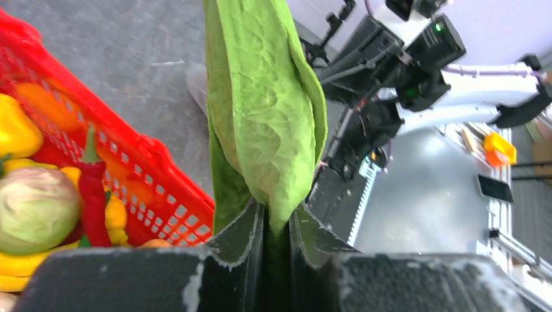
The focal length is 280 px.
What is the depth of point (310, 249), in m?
0.07
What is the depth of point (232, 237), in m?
0.08
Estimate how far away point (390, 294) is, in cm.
3.0
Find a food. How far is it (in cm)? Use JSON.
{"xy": [39, 193], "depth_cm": 30.5}
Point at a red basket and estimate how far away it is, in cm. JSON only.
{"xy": [169, 206], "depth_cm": 30.6}
